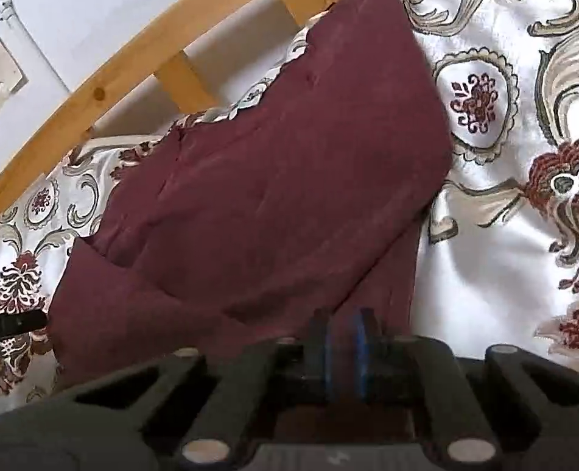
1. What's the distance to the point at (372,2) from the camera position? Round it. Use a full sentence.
The point at (372,2) lies at roughly 12 in from the camera.
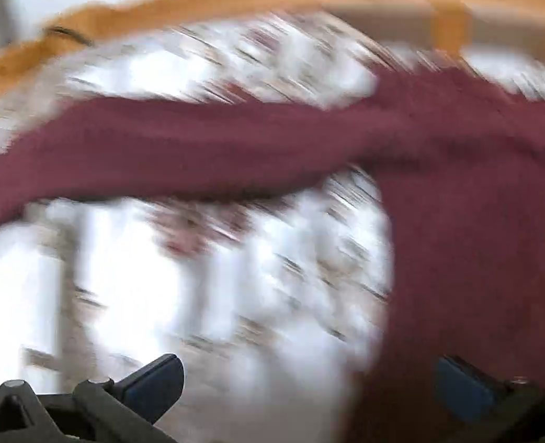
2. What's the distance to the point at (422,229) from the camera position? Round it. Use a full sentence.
The point at (422,229) lies at roughly 11 in from the camera.
